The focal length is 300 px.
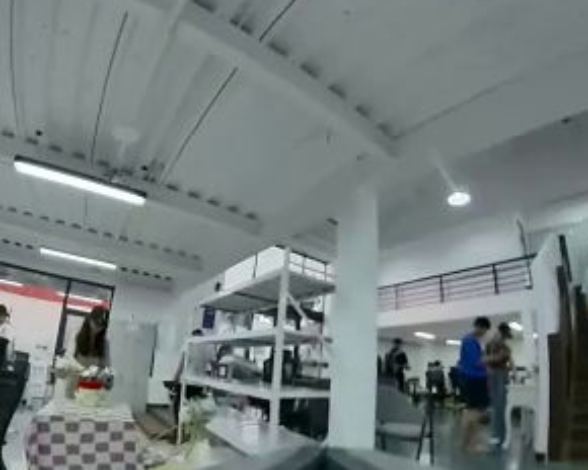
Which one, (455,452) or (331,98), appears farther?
(455,452)

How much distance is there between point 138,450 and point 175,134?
233.1cm

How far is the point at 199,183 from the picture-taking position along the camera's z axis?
3.078m

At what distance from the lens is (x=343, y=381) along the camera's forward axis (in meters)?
1.878

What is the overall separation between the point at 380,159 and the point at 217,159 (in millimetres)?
1384

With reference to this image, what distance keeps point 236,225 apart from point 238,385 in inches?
73.82

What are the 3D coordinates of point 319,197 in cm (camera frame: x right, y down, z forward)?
(23.2, -35.1, 285.7)

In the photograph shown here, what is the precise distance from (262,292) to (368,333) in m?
1.097

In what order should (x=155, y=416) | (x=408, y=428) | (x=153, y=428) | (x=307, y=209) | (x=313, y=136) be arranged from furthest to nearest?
(x=155, y=416)
(x=153, y=428)
(x=307, y=209)
(x=313, y=136)
(x=408, y=428)

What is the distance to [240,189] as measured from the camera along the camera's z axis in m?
3.148

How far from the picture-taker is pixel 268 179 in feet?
9.713

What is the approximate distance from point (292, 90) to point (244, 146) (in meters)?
0.921

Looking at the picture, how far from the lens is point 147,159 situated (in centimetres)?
273.1

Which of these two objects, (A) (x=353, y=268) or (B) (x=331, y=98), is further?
(A) (x=353, y=268)

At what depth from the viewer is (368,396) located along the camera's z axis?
183.5cm

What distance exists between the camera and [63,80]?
1.864 m

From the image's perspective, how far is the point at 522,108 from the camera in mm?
1575

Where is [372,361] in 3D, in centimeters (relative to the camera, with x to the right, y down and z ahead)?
(54.5, 87.6, 195.5)

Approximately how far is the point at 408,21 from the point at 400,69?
0.326m

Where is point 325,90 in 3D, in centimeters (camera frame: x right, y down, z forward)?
(18.9, -93.0, 191.4)

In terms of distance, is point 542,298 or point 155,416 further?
point 155,416

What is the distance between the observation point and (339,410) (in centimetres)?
180.5

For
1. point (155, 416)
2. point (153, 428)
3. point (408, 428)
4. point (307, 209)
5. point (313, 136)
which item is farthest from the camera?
point (155, 416)
